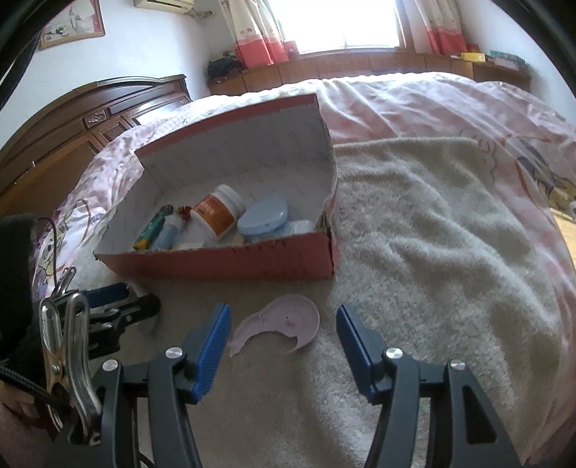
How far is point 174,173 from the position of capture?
1.012ft

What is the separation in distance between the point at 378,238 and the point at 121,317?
0.216 m

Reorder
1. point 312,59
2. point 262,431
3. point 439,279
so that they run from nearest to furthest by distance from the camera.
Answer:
point 262,431 → point 439,279 → point 312,59

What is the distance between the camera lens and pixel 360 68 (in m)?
1.736

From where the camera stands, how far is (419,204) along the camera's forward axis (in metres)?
0.188

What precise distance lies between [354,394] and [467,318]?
90 mm

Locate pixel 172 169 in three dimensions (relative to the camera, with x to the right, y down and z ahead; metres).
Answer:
(-0.173, -0.100, 0.303)

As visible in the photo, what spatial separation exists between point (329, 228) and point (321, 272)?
0.141 feet

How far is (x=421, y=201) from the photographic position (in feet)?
0.621

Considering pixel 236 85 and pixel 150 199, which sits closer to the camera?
pixel 150 199

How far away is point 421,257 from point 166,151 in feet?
1.085

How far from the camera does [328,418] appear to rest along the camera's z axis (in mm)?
102

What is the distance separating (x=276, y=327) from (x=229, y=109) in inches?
21.97

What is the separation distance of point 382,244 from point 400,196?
6.4 centimetres

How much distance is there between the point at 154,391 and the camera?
49 millimetres

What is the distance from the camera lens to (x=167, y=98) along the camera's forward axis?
1.387 m

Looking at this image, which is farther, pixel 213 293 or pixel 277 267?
pixel 213 293

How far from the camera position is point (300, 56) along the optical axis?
79.99 inches

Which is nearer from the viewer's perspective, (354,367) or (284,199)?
(354,367)

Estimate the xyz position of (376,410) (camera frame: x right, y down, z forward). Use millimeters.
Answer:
(55, 105, 100)

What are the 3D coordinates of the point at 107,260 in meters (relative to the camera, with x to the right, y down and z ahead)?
(-0.212, 0.027, 0.206)

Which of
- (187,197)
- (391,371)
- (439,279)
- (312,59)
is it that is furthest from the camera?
(312,59)

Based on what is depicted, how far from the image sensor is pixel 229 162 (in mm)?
290
